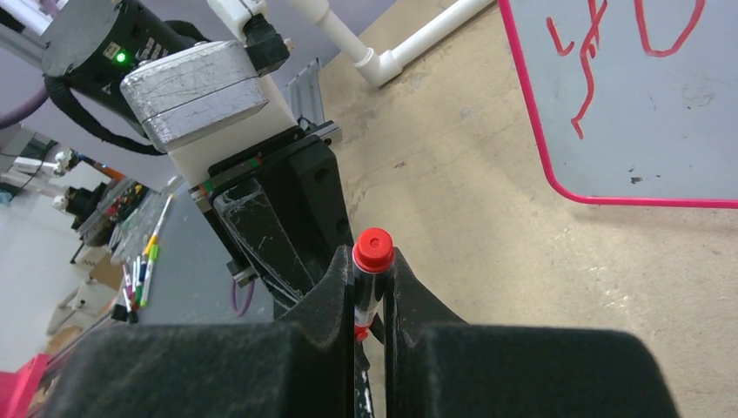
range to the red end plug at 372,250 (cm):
9.6
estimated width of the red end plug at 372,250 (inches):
0.4
